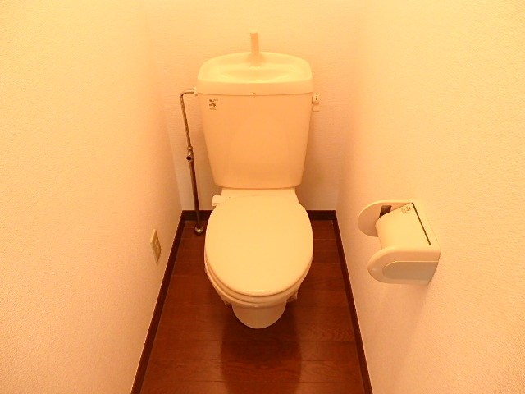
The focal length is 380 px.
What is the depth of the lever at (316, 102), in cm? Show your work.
Edge pixels: (315, 92), (316, 111)
Real size ≈ 6.7 cm
Size in pixels = √((316 - 315)² + (111 - 92)²) = 19 px
Distance = focal length · real size / size in pixels = 380 · 6.7 / 19 = 134.0 cm
